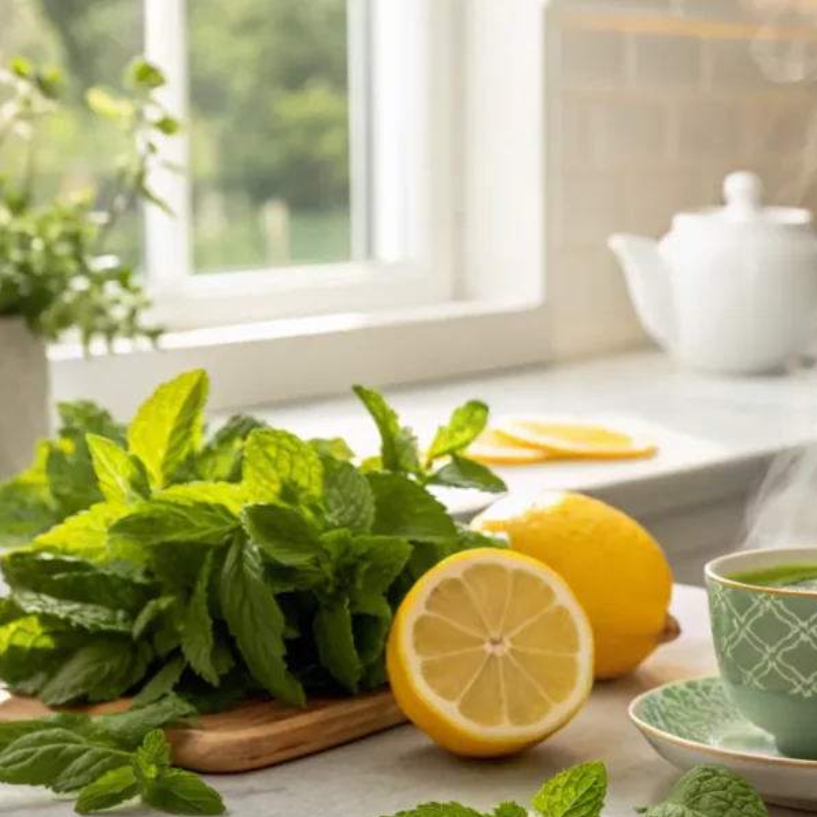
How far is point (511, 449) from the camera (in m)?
1.66
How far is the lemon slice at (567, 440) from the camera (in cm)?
167.3
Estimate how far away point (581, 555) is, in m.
1.18
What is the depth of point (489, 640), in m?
1.09
